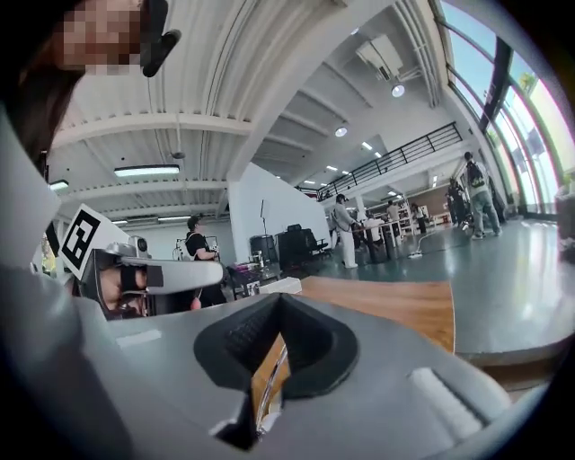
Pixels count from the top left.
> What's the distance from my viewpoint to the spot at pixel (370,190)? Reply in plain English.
The depth of the spot at pixel (370,190) is 5.33 m.
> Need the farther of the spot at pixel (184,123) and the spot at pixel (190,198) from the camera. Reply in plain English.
From the camera's viewpoint, the farther of the spot at pixel (184,123) and the spot at pixel (190,198) is the spot at pixel (190,198).
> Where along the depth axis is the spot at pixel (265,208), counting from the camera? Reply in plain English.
The spot at pixel (265,208) lies at roughly 3.01 m from the camera.
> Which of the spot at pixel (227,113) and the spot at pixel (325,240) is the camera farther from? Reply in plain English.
Comparing the spot at pixel (227,113) with the spot at pixel (325,240), the object at greater depth is the spot at pixel (325,240).
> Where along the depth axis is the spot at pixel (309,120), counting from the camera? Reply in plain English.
Looking through the camera, the spot at pixel (309,120) is about 5.47 m away.
